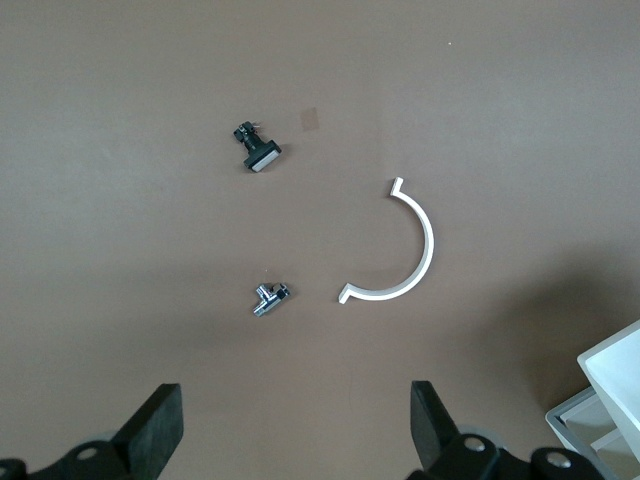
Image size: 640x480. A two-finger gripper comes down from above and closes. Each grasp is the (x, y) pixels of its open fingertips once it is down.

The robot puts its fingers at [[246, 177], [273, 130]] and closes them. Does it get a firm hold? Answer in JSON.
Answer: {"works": true}

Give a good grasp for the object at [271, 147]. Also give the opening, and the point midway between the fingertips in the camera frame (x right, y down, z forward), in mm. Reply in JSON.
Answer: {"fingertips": [[244, 167], [275, 136]], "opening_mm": 61, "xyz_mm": [-88, -128, 536]}

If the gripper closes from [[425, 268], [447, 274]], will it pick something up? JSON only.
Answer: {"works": false, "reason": "finger_hits_object"}

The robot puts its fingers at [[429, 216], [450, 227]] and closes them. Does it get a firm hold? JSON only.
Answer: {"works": false, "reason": "finger_hits_object"}

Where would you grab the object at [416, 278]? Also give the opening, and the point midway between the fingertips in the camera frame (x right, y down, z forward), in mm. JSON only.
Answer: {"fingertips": [[410, 261], [430, 271]], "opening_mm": 32, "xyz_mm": [140, 31, 555]}

